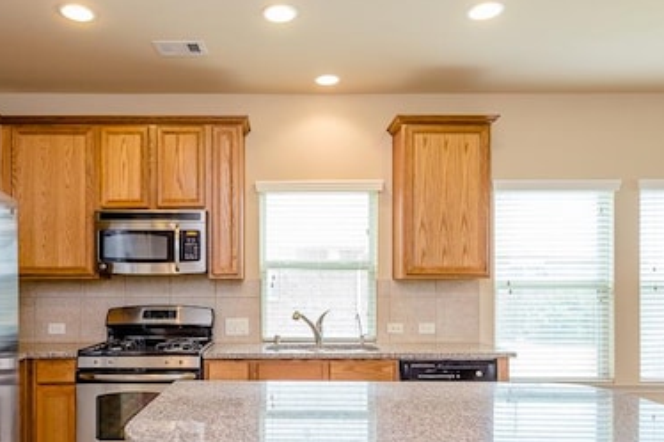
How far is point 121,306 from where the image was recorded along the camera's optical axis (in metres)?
3.96

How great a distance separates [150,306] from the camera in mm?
3960

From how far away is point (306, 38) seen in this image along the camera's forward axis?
3.35 m

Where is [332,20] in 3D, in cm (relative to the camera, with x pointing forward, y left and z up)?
(315, 1, 103)

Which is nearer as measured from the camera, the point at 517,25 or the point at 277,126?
the point at 517,25

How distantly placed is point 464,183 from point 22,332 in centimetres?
321

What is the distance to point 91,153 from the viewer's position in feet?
12.4

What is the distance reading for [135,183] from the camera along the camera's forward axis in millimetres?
3771

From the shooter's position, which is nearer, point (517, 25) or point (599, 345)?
point (517, 25)

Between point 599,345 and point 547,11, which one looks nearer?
point 547,11

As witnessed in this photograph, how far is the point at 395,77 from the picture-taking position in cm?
401

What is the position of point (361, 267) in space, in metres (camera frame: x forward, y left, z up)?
(4.18, -0.20, -0.34)

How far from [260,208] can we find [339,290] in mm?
819

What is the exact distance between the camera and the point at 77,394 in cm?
330

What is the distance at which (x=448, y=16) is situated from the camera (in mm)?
3165

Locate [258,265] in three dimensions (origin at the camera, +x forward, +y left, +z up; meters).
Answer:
(4.14, 0.54, -0.32)

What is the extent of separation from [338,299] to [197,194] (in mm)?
1232

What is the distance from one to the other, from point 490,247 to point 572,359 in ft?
3.28

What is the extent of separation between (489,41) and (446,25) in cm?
36

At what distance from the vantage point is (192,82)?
3.96 metres

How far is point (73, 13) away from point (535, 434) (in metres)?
2.81
